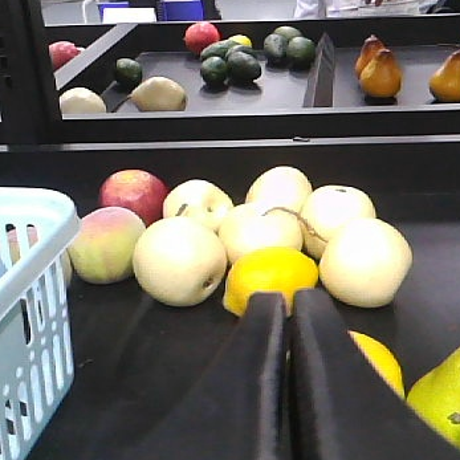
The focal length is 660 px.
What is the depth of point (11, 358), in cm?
41.4
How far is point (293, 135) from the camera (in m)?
0.93
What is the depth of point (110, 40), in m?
1.41
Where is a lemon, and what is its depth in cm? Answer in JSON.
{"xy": [271, 276], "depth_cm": 57.0}
